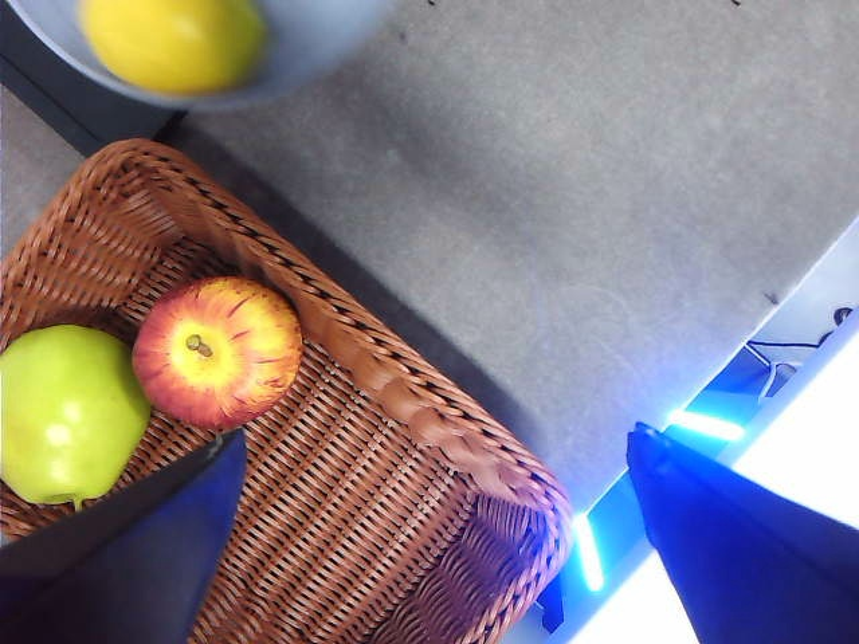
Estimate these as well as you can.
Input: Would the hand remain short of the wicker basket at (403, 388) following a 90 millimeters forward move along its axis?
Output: yes
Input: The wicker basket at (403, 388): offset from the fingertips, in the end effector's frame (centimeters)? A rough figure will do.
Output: left: 2, down: 6, forward: 16
